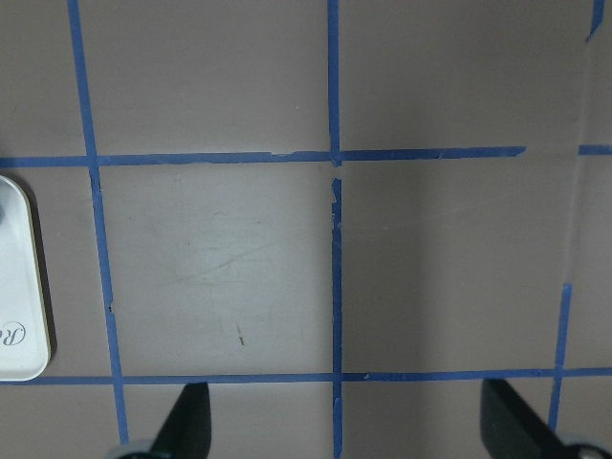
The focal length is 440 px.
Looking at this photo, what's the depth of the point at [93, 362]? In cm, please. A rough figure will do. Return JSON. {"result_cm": 48}
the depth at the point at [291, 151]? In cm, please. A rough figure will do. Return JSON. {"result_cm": 44}
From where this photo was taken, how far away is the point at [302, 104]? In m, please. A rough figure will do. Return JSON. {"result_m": 0.43}
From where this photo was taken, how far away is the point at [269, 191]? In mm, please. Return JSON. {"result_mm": 444}
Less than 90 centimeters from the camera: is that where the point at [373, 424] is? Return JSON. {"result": true}
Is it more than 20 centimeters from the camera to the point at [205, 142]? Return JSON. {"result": true}
